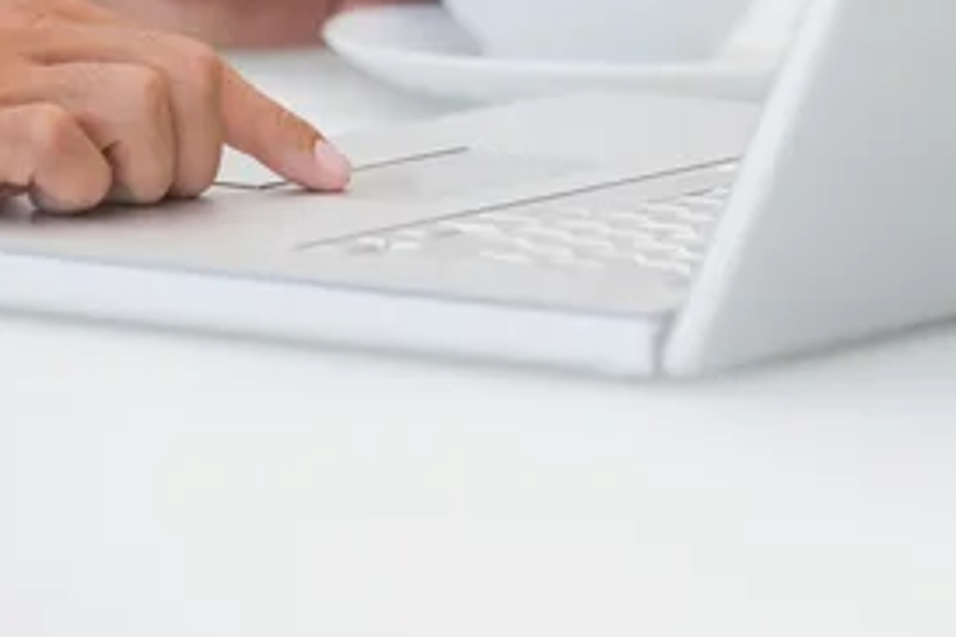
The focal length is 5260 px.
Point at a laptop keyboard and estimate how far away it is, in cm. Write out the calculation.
Position in the image: (565, 236)
Edges: (330, 246), (712, 229)
Size in the image = sqrt((712 - 330)^2 + (246 - 229)^2) = 382 px
Actual size ≈ 9.4 cm
Distance = focal length * actual size / size in the image = 5260 * 9.4 / 382 = 129.4 cm
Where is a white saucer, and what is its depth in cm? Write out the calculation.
Position in the image: (492, 78)
Edges: (341, 57), (786, 43)
Size in the image = sqrt((786 - 341)^2 + (57 - 43)^2) = 445 px
Actual size ≈ 13.6 cm
Distance = focal length * actual size / size in the image = 5260 * 13.6 / 445 = 160.8 cm
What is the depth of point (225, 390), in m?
1.213
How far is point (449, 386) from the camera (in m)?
1.217
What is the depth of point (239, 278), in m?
1.256
